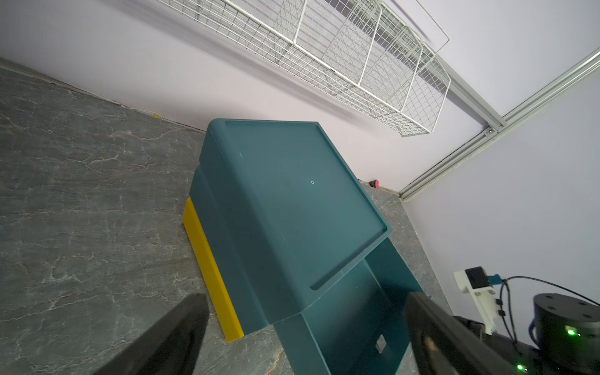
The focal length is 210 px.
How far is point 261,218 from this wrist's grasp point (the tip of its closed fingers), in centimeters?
11.4

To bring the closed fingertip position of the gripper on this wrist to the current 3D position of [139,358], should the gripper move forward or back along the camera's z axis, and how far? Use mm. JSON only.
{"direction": "back", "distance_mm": 33}

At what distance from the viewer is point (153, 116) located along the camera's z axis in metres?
0.474

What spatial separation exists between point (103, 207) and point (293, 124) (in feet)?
1.039

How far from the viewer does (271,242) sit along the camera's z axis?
0.196 m

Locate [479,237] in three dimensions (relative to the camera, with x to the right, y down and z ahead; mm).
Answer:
(574, 161, 682)

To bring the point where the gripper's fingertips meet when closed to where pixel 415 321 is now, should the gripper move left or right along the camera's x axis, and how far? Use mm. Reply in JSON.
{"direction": "right", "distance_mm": 47}

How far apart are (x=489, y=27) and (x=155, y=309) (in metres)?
0.788

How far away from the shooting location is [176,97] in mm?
461

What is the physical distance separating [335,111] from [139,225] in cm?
49.1

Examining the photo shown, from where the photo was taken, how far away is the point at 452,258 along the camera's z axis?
724 millimetres

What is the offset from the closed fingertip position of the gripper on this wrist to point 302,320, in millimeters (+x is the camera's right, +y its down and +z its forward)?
(-1, 62, 90)

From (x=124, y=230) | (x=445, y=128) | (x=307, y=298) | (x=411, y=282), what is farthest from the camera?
(x=445, y=128)

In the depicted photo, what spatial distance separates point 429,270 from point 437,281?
0.037m

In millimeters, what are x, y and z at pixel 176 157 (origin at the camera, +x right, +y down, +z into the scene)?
(-262, -52, 437)

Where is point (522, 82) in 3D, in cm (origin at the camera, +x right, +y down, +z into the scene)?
(60.8, -26.6, 58.1)

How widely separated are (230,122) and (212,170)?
0.182 feet

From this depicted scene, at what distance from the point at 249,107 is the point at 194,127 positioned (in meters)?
0.144

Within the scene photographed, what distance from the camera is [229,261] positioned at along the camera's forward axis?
0.842 ft

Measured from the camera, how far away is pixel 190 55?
410 mm

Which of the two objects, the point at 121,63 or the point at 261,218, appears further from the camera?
the point at 121,63

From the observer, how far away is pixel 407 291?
297 millimetres

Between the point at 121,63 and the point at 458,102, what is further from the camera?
the point at 458,102

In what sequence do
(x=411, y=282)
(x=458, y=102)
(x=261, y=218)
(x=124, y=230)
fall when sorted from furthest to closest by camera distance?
1. (x=458, y=102)
2. (x=124, y=230)
3. (x=411, y=282)
4. (x=261, y=218)

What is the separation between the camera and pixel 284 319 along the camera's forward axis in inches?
7.73

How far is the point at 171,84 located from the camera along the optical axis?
0.439 meters

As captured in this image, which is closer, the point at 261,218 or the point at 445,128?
the point at 261,218
